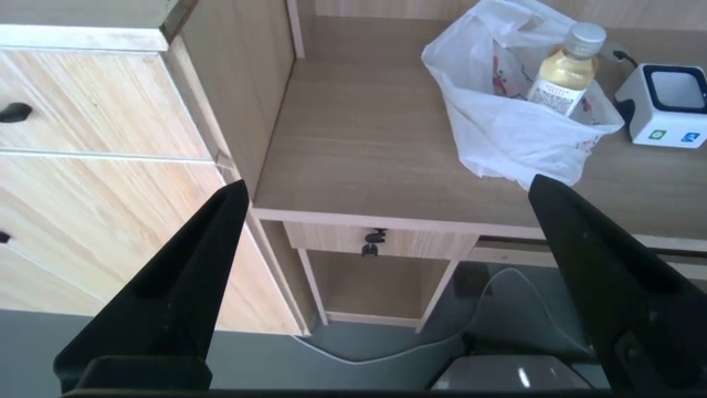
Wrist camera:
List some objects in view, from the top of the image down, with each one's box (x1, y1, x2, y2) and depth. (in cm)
white plastic bag: [422, 0, 623, 190]; 61.3 cm
light wooden cabinet: [0, 0, 315, 335]; 33.6 cm
yellow drink bottle: [527, 23, 606, 116]; 43.3 cm

